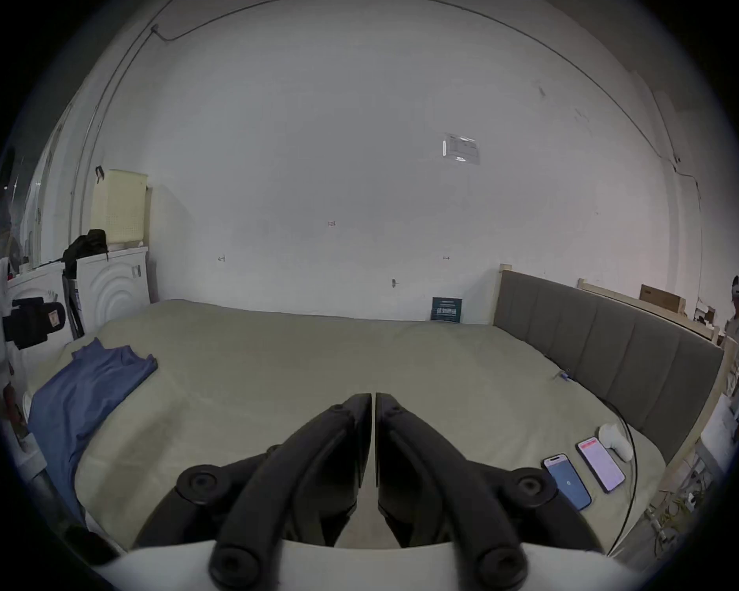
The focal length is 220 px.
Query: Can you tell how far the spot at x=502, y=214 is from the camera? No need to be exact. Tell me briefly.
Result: About 109 centimeters from the camera.
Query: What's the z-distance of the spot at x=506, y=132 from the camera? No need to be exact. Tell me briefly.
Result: Roughly 96 centimeters.
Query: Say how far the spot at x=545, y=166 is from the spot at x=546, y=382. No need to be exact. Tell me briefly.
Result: Just about 139 centimeters.
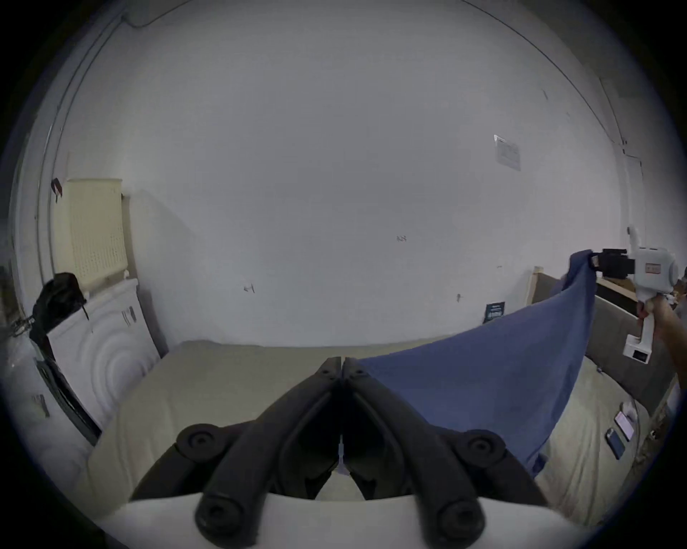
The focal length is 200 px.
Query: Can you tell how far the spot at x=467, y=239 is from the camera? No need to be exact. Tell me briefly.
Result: About 83 centimeters from the camera.
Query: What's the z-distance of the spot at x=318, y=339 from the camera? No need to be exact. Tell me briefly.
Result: Roughly 88 centimeters.
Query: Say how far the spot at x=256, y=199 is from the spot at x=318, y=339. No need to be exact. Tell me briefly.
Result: Just about 65 centimeters.
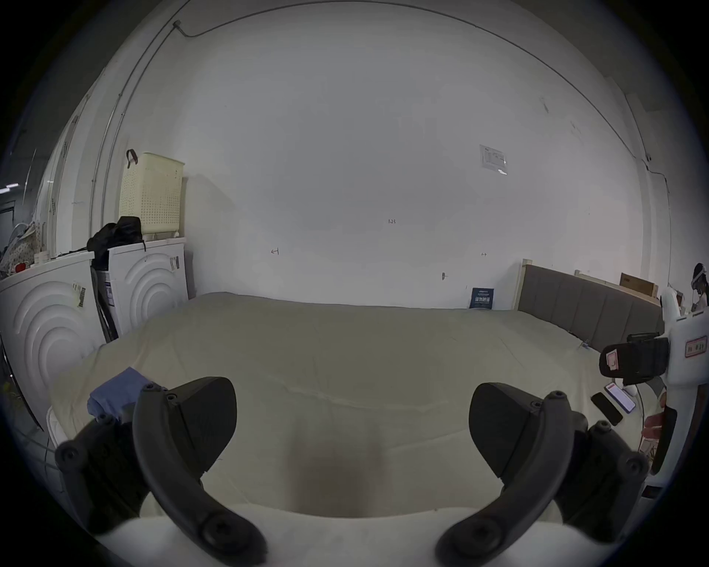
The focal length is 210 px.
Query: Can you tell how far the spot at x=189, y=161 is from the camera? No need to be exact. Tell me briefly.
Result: About 96 centimeters from the camera.
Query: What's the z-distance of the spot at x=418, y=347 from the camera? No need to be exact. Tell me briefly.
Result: Roughly 68 centimeters.
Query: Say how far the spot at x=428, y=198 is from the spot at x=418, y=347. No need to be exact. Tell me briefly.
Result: Just about 82 centimeters.
